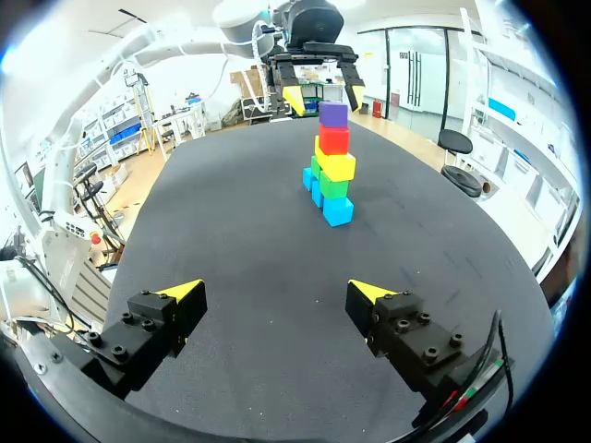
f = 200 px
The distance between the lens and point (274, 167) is 401mm.
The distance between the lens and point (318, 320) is 162mm.
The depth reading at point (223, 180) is 379mm.
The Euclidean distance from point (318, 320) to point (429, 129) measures 4317mm.
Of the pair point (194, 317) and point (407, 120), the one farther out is point (407, 120).
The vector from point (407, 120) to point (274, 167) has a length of 4353mm.
